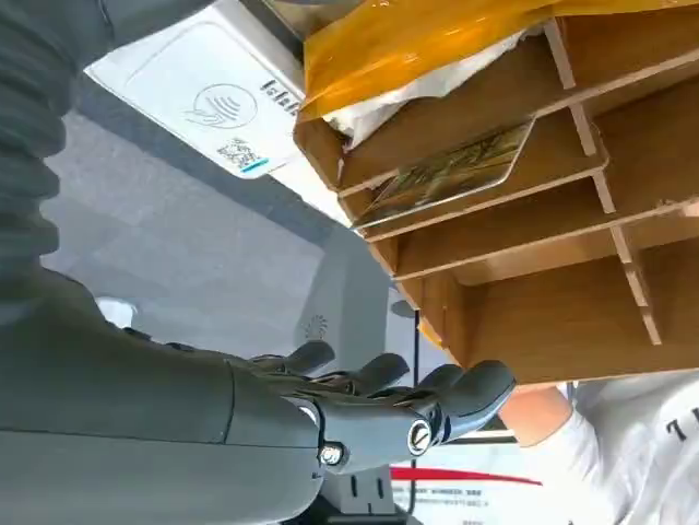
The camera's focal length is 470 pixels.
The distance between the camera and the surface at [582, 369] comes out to 0.226 metres.
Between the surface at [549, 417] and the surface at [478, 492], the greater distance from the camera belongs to the surface at [478, 492].
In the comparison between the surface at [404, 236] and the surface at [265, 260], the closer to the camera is the surface at [404, 236].
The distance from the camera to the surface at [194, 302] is 2.763 metres.
